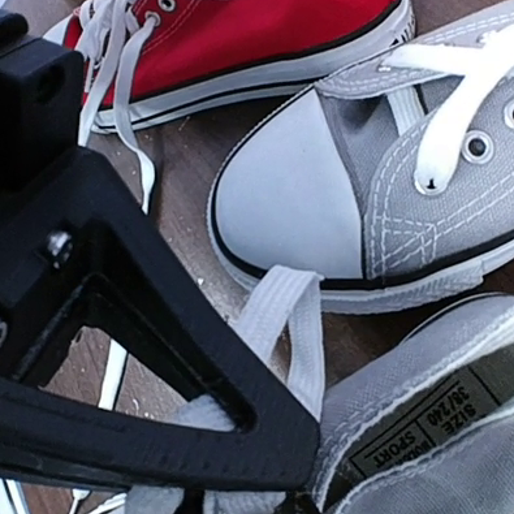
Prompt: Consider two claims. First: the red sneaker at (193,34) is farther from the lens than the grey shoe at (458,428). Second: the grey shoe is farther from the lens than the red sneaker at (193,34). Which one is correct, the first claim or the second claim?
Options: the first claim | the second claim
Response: the first claim

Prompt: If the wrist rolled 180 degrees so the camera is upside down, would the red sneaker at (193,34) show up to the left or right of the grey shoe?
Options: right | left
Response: right

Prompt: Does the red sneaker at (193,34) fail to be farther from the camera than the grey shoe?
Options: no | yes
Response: no

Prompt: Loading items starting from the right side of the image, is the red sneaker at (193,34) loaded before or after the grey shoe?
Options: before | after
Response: after

